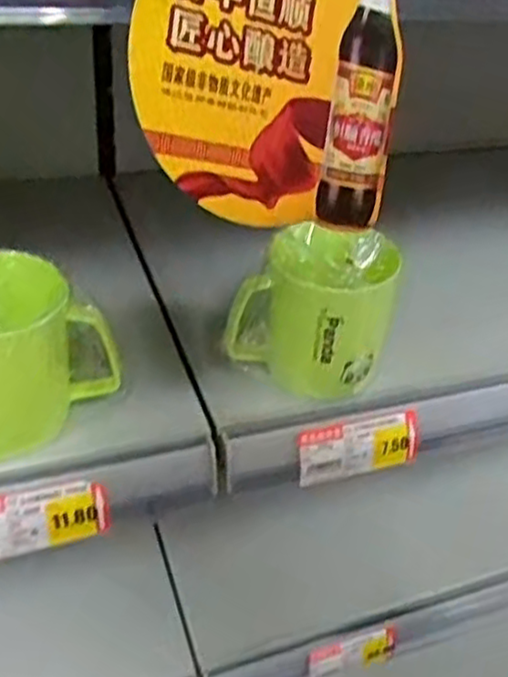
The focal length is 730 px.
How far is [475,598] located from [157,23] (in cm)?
69.1

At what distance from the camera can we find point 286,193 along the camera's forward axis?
0.24 metres

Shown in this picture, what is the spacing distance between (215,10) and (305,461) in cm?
32.8

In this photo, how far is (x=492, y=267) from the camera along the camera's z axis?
850mm

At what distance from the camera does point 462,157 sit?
2.907 feet

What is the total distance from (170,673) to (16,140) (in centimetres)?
53.8

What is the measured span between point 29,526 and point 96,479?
45mm

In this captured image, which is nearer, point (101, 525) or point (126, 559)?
point (101, 525)

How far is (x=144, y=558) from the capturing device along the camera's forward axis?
0.75m

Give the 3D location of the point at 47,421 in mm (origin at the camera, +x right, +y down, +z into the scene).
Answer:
(-126, 51, 449)

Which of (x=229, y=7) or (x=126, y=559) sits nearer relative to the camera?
(x=229, y=7)

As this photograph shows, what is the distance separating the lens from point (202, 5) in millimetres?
215

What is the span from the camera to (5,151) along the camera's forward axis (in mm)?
674

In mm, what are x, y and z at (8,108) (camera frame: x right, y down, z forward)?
(-219, -206, 647)

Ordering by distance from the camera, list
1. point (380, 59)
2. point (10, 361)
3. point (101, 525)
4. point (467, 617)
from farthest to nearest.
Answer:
1. point (467, 617)
2. point (101, 525)
3. point (10, 361)
4. point (380, 59)

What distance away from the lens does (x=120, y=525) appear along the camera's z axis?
0.74 meters

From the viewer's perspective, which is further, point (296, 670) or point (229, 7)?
point (296, 670)

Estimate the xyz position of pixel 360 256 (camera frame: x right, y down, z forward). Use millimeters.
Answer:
(71, -54, 477)

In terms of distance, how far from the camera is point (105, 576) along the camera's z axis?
2.420 ft

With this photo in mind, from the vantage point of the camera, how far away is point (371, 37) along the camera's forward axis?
246 millimetres

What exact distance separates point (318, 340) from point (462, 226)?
417 mm

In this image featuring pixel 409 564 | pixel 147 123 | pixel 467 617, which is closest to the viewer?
pixel 147 123

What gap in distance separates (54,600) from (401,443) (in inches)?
16.10
